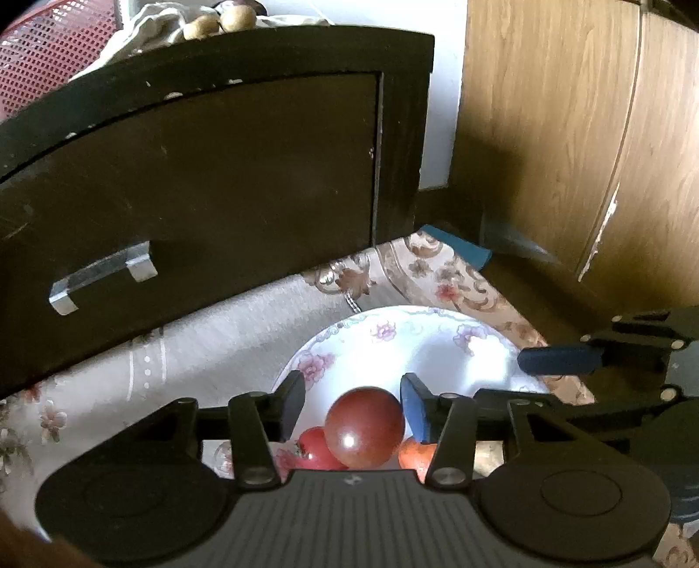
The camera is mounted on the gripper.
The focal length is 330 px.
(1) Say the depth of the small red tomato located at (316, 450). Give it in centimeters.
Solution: 15.5 cm
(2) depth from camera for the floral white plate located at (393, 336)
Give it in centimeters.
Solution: 21.9 cm
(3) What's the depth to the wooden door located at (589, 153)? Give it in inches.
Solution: 16.3 in
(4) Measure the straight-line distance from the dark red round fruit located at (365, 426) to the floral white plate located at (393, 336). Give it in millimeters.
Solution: 105 mm
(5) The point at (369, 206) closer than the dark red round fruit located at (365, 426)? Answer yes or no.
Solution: no
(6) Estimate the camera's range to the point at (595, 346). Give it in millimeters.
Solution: 134 mm
